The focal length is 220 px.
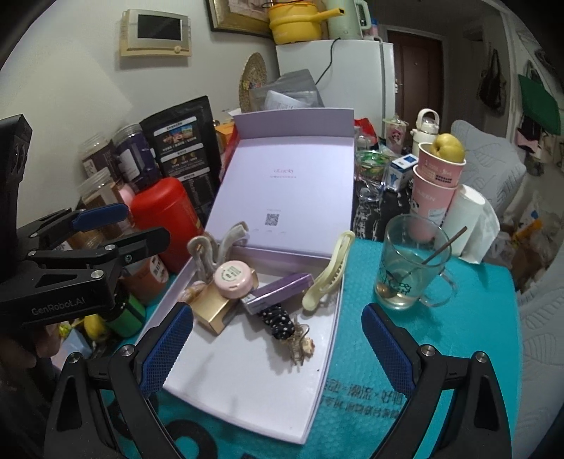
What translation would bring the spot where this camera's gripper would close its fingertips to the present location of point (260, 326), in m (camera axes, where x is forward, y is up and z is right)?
(0.143, -0.077, -0.024)

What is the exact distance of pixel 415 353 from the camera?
0.064 metres

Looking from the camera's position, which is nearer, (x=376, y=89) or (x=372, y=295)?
(x=372, y=295)

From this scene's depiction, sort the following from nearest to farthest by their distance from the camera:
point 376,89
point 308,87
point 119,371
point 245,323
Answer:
point 119,371, point 245,323, point 308,87, point 376,89

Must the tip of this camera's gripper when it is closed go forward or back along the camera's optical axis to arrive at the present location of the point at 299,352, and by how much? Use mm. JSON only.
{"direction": "forward", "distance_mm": 98}

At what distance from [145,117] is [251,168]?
335 mm

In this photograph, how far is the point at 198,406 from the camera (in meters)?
0.189

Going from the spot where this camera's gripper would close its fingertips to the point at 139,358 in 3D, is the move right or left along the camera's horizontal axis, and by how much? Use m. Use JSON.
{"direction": "left", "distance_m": 0.054}

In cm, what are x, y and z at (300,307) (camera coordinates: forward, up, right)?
(28.7, -9.1, 3.1)

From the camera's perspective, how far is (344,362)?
223 millimetres

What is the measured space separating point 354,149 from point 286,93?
0.930 ft

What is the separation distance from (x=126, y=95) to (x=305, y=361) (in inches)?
24.52

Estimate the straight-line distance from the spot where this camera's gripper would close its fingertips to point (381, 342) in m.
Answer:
0.066

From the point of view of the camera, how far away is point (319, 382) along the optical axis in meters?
0.207

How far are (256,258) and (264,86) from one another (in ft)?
1.567

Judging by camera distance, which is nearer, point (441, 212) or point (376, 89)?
point (441, 212)

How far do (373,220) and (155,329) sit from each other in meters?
0.432

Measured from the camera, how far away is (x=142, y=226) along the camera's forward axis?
29.3 centimetres

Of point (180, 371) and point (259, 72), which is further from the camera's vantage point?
point (259, 72)

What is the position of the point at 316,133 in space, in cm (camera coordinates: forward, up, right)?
(35.2, 19.2, 6.9)

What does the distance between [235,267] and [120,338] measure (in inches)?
9.82

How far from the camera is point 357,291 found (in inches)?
11.61

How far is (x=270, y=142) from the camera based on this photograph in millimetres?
375

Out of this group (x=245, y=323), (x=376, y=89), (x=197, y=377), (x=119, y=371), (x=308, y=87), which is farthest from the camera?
(x=376, y=89)

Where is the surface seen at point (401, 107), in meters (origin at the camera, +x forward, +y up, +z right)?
(2.604, 2.167, 2.014)

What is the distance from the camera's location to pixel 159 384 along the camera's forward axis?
0.208 ft

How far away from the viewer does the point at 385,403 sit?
17.2 centimetres
